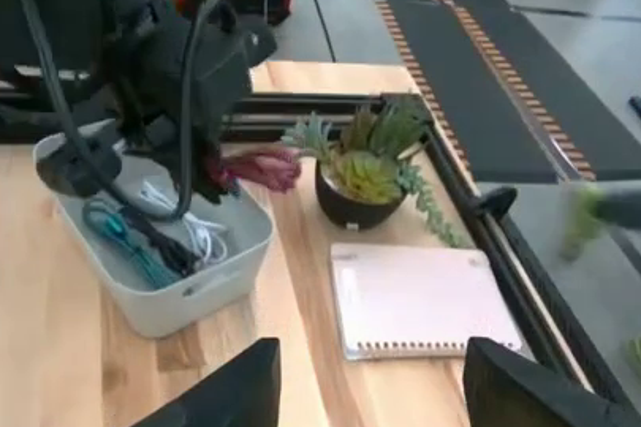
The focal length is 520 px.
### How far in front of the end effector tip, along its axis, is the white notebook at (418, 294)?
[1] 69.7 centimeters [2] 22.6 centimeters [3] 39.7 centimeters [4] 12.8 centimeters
3

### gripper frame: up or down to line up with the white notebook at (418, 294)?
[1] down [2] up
1

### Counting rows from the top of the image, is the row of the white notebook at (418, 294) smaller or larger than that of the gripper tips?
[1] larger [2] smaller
2

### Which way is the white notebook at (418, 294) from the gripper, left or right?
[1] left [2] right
2

